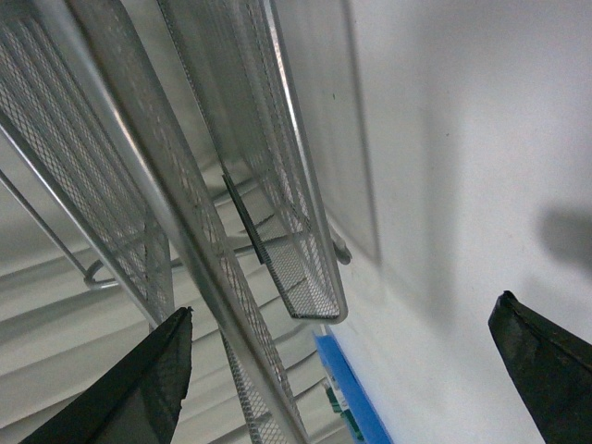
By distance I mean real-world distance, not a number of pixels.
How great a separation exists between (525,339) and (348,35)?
0.534 feet

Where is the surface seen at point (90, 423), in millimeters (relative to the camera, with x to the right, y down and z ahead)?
(-35, 33, 62)

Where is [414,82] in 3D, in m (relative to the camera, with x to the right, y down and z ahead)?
(0.047, -0.058, 0.147)

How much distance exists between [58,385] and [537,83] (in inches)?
28.72

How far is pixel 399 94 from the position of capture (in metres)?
0.16

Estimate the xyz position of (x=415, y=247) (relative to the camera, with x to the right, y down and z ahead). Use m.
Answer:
(0.067, 0.012, 0.207)

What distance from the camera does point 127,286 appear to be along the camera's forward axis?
21.0 cm

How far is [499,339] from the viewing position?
98 millimetres

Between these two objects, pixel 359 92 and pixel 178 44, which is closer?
pixel 359 92

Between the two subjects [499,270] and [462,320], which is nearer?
[499,270]

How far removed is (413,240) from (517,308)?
0.376 ft

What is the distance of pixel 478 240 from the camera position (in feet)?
0.48

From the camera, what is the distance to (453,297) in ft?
0.61

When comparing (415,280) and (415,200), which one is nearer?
(415,200)

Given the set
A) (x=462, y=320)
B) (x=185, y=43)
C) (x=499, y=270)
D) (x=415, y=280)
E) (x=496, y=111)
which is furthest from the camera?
(x=185, y=43)

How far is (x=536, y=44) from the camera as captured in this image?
93 millimetres

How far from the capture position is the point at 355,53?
187mm

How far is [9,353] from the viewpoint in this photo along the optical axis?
520 millimetres

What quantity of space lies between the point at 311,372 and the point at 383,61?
2.614ft

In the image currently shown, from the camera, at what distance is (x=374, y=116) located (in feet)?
0.64

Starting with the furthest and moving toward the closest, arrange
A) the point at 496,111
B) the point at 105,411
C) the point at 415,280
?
the point at 415,280
the point at 496,111
the point at 105,411

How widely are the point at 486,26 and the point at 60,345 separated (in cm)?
64.6

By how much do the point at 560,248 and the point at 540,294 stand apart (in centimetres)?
2.3
